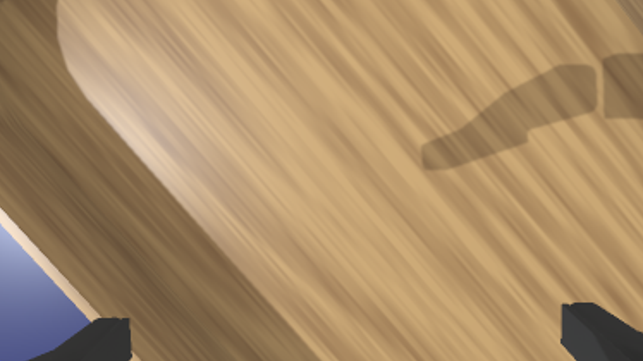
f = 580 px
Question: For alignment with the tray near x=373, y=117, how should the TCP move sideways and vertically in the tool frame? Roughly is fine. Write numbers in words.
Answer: One centimetre right, five centimetres up.

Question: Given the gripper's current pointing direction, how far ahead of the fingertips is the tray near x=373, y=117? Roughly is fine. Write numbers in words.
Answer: Nine centimetres.

